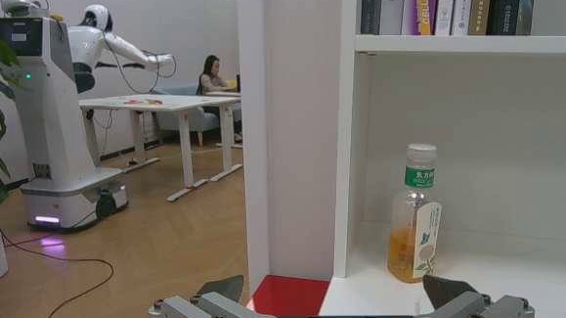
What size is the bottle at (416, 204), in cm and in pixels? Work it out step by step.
True span ≈ 20.4 cm
Opposite edges: (408, 282), (424, 144)
Span in the image = √((424 - 408)² + (282 - 144)²) = 139 px
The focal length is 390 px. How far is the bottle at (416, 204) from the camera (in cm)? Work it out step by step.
Distance = focal length · true span / span in the image = 390 · 20.4 / 139 = 57.2 cm
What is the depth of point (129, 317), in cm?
165.7
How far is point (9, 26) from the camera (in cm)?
212.5
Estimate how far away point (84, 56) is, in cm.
251.4
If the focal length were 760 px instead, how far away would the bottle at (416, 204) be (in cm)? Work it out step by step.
Distance = focal length · true span / span in the image = 760 · 20.4 / 139 = 111.5 cm
